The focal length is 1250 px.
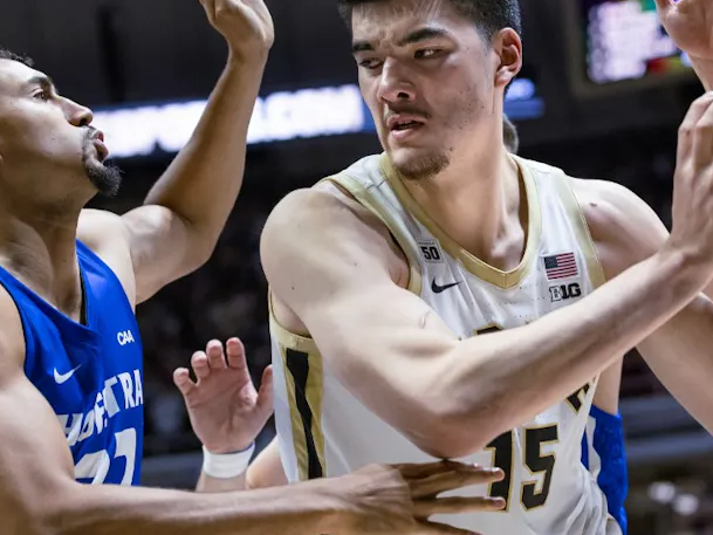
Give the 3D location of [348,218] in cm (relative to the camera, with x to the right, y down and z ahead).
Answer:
(-2, -12, 304)

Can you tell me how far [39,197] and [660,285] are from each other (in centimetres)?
181

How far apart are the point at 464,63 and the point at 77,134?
46.1 inches

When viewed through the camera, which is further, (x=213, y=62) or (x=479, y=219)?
(x=213, y=62)

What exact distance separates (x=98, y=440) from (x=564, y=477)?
1226mm

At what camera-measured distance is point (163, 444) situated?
14.9m

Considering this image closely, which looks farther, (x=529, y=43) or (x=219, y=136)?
(x=529, y=43)

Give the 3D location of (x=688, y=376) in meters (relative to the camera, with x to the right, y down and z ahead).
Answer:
(0.87, 0.28, 3.24)

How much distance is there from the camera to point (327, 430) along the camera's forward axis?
3164 mm

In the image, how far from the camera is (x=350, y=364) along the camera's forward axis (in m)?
2.67

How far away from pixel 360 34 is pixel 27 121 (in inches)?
40.5

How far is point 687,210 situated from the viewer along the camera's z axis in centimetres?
245

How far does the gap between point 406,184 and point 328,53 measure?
48.7ft

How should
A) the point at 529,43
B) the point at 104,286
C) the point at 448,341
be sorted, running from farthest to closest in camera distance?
1. the point at 529,43
2. the point at 104,286
3. the point at 448,341

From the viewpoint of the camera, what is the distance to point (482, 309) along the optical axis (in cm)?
311

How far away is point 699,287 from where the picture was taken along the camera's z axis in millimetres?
2456

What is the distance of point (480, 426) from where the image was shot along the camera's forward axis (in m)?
2.49

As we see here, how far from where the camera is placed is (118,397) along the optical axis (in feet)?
11.5

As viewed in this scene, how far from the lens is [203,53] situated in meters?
18.0

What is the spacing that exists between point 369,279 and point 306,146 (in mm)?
15204

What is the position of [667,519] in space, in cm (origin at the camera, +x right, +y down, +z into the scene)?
(399, 322, 1596)

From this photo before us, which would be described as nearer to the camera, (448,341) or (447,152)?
(448,341)

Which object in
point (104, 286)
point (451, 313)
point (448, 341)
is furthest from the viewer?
point (104, 286)
